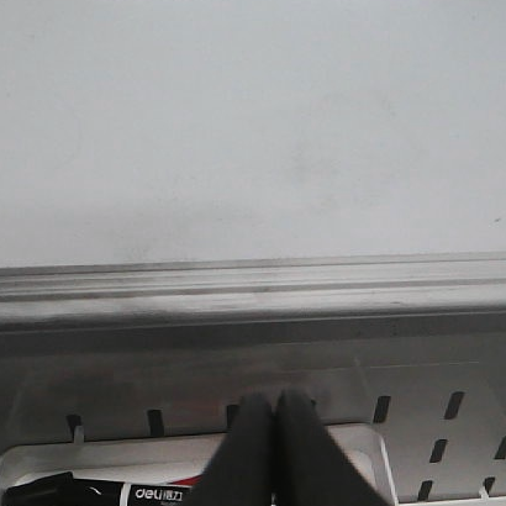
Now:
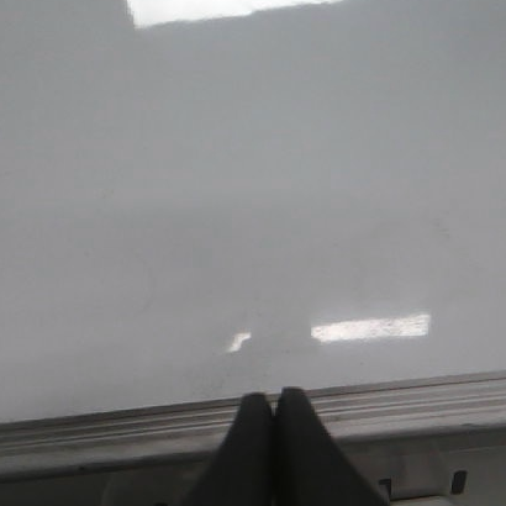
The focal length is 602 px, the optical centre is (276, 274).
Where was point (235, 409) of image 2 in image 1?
[159, 273]
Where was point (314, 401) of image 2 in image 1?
[243, 272]
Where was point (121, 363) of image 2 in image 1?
[37, 217]
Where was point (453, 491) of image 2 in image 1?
[376, 420]
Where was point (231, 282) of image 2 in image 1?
[165, 141]
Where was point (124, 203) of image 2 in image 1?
[53, 45]
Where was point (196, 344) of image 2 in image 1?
[122, 204]
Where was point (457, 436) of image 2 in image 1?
[386, 316]
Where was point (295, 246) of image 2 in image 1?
[236, 110]
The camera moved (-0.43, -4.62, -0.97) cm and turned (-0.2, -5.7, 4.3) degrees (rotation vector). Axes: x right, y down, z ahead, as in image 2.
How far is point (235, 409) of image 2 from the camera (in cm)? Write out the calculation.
Match in image 1: (159, 273)
Lens distortion: small
Without the rotation = (159, 273) rotated by (0.2, 5.7, -4.3) degrees = (220, 277)
Disparity in y = 277 - 409 = -132 px
Pixels from centre = 277 - 274 = 3 px
Depth = (focal length · move down - pixels from centre · move ahead) / disparity = (602 · (-4.62) - 3 · (-0.97)) / (-132) = (-2781.24 - (-2.91)) / (-132) = -2778.33 / (-132) = 21.0 cm
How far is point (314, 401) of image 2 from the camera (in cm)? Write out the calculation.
Match in image 1: (243, 272)
Lens distortion: small
Without the rotation = (243, 272) rotated by (0.2, 5.7, -4.3) degrees = (303, 270)
Disparity in y = 270 - 401 = -131 px
Pixels from centre = 270 - 274 = -4 px
Depth = (focal length · move down - pixels from centre · move ahead) / disparity = (602 · (-4.62) - (-4) · (-0.97)) / (-131) = (-2781.24 - 3.88) / (-131) = -2785.12 / (-131) = 21.3 cm
